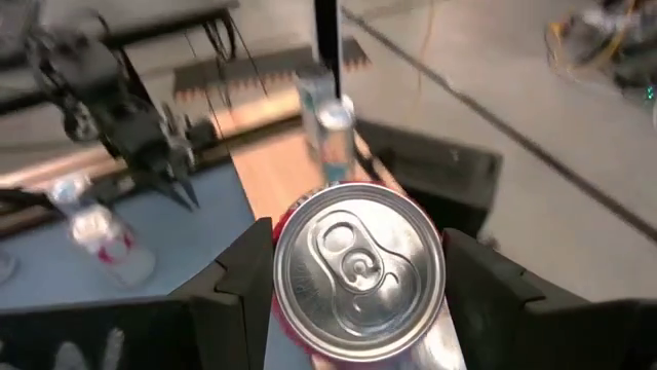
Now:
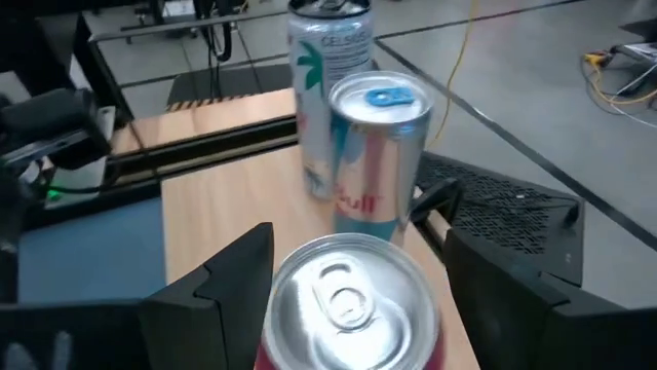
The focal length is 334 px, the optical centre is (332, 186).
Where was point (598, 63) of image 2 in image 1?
[560, 32]
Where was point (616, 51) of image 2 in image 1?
[574, 20]
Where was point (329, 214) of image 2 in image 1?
[321, 166]
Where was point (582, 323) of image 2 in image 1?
on the gripper
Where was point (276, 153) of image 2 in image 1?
[291, 137]
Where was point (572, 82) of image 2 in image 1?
[534, 52]
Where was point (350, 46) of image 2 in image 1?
[325, 91]
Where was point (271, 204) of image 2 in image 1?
[292, 163]
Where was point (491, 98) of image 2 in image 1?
[461, 71]
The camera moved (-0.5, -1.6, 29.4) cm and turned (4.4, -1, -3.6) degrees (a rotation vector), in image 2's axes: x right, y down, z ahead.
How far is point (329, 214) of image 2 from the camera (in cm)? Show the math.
In image 1: (321, 166)
Lens distortion: small
Without the rotation = (321, 166) rotated by (-4.4, 1, 3.6) degrees = (327, 191)
Disparity in y = 191 - 214 = -23 px
Pixels from centre = 191 - 186 = 5 px
Depth = (focal length × move down - pixels from centre × move ahead) / disparity = (334 × (-1.6) - 5 × 29.4) / (-23) = (-534.4 - 147) / (-23) = -681.4 / (-23) = 29.6 cm
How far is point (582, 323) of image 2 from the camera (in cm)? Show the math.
In image 1: it moves with the camera, so can't triangulate
Estimated depth ≈ 5.5 cm
